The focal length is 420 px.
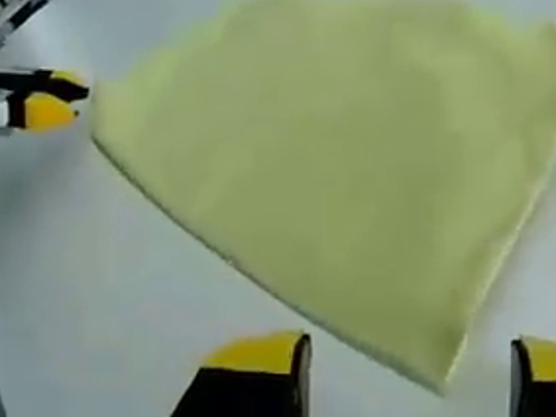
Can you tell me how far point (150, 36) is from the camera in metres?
0.451

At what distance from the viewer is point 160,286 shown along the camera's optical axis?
0.208 m

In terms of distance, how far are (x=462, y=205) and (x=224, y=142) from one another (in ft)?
0.492

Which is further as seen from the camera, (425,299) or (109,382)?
(109,382)

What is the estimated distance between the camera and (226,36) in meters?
0.349

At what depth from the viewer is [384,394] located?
133 mm

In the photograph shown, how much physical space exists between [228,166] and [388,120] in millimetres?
94

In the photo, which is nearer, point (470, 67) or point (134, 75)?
point (470, 67)

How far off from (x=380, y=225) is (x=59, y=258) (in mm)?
219

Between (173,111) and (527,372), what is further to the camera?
(173,111)

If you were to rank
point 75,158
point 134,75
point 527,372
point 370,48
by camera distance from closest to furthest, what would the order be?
point 527,372 < point 370,48 < point 75,158 < point 134,75

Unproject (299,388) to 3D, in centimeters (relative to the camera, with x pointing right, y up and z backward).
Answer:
(0.3, -4.1, -9.0)

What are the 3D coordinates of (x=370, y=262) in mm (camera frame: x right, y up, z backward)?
(37, -22, -165)

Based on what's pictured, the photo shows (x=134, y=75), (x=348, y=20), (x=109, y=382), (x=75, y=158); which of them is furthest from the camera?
(x=134, y=75)

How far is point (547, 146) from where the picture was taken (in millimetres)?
152

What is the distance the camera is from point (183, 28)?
1.377ft

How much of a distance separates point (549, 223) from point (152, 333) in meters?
0.184

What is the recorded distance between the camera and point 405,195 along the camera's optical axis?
0.577ft

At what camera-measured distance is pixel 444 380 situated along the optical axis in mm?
126

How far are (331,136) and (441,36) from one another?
0.330 ft

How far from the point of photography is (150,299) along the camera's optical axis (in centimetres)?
20.5

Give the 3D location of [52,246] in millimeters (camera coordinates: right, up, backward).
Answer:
(-170, -34, -275)

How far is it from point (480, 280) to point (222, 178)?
0.149 m
